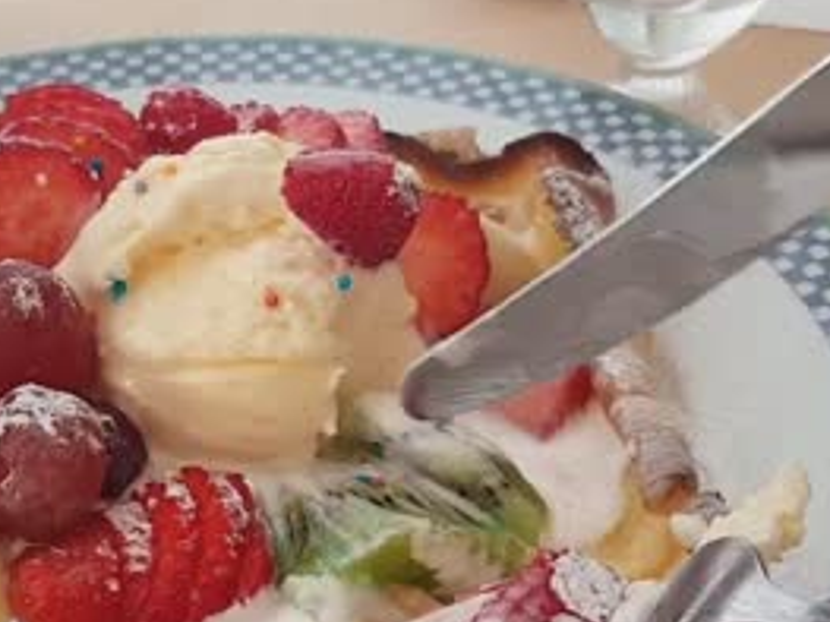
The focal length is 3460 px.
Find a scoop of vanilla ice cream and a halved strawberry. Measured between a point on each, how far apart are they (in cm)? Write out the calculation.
Scoop of vanilla ice cream: at (231, 307), depth ≈ 62.0 cm
Halved strawberry: at (165, 569), depth ≈ 58.0 cm
Gap in the image plane ≈ 4.6 cm
Depth gap = 62.0 − 58.0 = 4.0 cm
Distance = √(gap in the image plane² + depth gap²) = √(4.6² + 4.0²) = 6.1 cm
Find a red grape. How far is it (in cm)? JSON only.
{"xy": [39, 462], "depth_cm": 58.0}
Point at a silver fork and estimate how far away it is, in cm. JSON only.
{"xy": [740, 607], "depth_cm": 53.6}
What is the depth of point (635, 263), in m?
0.533
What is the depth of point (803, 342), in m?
0.640
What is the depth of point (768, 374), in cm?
63.7
